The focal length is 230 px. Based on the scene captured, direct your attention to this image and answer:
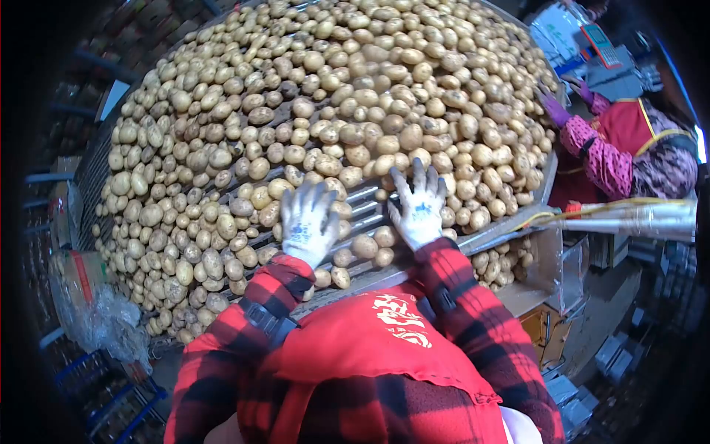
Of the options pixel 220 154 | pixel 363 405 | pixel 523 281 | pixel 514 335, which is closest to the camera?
pixel 363 405

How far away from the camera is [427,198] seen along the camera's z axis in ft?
1.385

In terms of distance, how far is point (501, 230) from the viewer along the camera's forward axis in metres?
0.484

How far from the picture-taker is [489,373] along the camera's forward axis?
210 millimetres

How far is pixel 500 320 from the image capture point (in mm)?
283

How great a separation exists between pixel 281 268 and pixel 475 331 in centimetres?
32.2

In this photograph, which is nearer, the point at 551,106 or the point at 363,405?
the point at 363,405

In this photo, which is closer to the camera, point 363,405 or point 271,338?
point 363,405

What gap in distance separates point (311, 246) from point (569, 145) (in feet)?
2.355

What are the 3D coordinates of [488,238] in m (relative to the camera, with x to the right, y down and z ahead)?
(0.284, 0.008, 0.483)

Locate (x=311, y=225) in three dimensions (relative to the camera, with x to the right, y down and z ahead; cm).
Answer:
(-9.6, -1.7, 38.3)

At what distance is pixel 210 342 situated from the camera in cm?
25.2

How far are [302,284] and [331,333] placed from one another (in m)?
0.144

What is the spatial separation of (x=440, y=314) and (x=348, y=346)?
21.3 centimetres

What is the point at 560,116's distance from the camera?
0.404 meters

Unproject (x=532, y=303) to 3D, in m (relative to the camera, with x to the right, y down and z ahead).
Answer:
(0.520, 0.215, 0.557)

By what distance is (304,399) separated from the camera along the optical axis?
14.4 cm

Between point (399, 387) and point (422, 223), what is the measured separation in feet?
0.999

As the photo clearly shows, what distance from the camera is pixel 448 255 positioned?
1.210 ft

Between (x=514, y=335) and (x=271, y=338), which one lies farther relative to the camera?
(x=271, y=338)

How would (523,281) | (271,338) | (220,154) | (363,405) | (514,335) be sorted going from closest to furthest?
(363,405), (514,335), (271,338), (220,154), (523,281)

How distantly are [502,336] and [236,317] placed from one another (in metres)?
0.404

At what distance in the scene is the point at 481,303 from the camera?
31.5 centimetres
